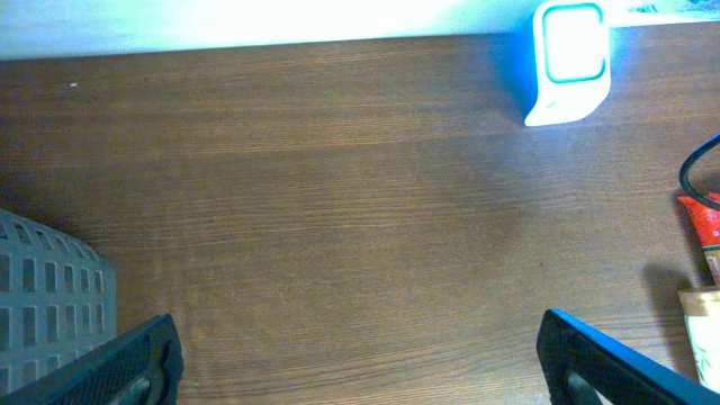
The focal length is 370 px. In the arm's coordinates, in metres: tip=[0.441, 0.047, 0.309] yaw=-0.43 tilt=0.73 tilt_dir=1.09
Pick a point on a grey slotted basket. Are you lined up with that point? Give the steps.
Grey slotted basket: at (59, 313)
Spot straight below the gripper: (347, 311)
Offset right in the image ≈ -0.239 m
Offset up in the image ≈ -0.004 m
Image right, in the arm's axes = (cos(yaw), sin(yaw)) = (cos(-0.43), sin(-0.43)) = (0.909, -0.417)
Image up, in the arm's axes = (-sin(yaw), cos(yaw)) = (0.417, 0.909)
Move = offset right × image right + offset up × image up = -0.239 × (0.909, -0.417) + (-0.004) × (0.417, 0.909) = (-0.219, 0.096) m
Goal = tip + move = (0.441, 0.047) + (-0.219, 0.096) = (0.222, 0.143) m
Length of the move = √((-0.219)² + 0.096²) = 0.239 m
Lined up (within 0.02 m)? 0.239 ≥ 0.02, so no
